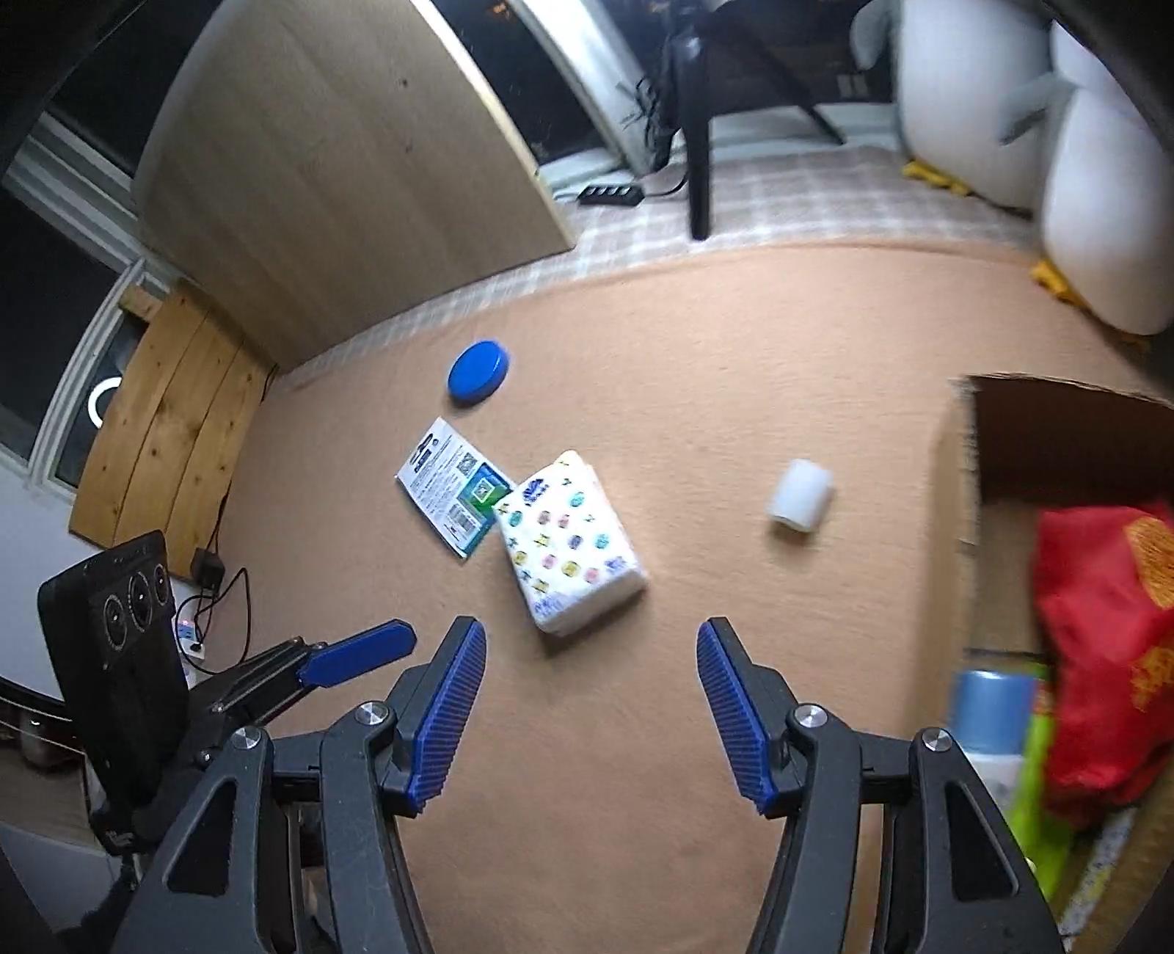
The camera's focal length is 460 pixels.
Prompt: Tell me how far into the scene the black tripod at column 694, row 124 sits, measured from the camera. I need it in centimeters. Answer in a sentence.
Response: The estimated depth of the black tripod at column 694, row 124 from the camera is 21.8 centimeters.

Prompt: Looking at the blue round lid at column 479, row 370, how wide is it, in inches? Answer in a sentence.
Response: Side to side, the width of the blue round lid at column 479, row 370 is about 2.1 inches.

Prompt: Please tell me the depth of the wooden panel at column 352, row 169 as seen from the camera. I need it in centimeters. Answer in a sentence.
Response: The range from the camera to the wooden panel at column 352, row 169 is 28.2 centimeters.

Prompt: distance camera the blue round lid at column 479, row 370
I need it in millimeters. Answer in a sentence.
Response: The distance between the lens and the blue round lid at column 479, row 370 is 307 millimeters.

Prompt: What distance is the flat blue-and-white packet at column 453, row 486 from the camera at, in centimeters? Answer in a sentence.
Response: Looking through the camera, the flat blue-and-white packet at column 453, row 486 is about 28.4 centimeters away.

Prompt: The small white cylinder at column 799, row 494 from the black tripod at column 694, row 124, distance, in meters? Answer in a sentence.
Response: The distance of the small white cylinder at column 799, row 494 from the black tripod at column 694, row 124 is about 0.256 meters.

